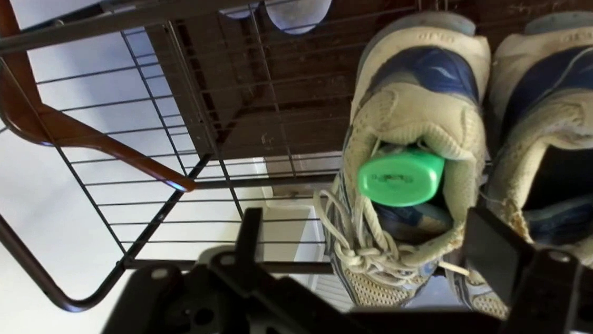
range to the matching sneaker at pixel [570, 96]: 19.4 centimetres.
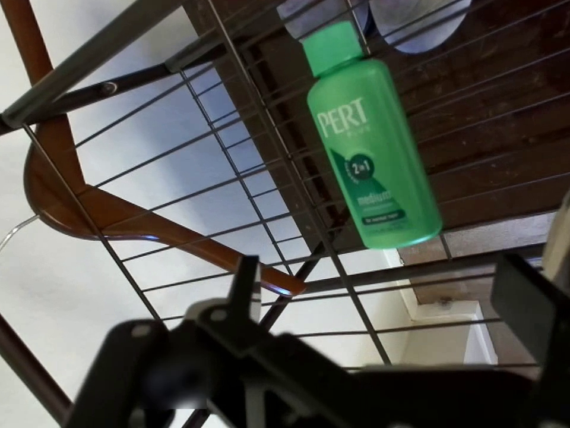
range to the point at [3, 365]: 55.5 centimetres.
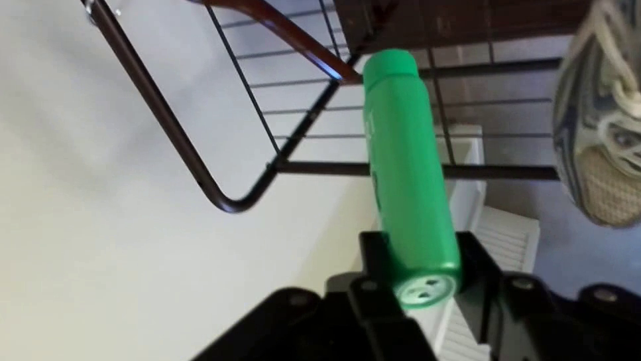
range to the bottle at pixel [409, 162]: 16.0 centimetres.
